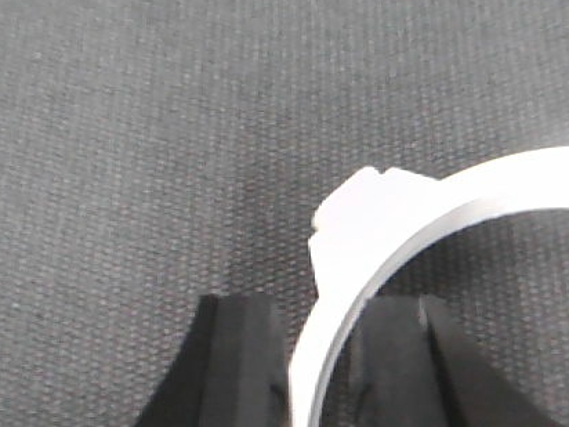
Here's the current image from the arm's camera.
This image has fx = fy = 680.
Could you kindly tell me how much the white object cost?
Sorry, the photo can't tell me that.

So how far away from us is the point seen at <568, 176> in this picture?
0.129 m

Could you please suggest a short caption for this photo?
White curved part on dark fabric

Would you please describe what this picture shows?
A white, curved, ring-like object with a small tab on its outer edge is seen up close against a dark grey woven surface, with blurry dark gripper fingers at the bottom.

Please report the distance between the lens and point <20, 127>.
0.168 m

What's the distance from my viewpoint to point <325, 73>?
0.163 m

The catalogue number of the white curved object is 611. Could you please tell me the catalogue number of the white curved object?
The catalogue number of the white curved object is 611.

Point <20, 163> — depth?
0.164 m

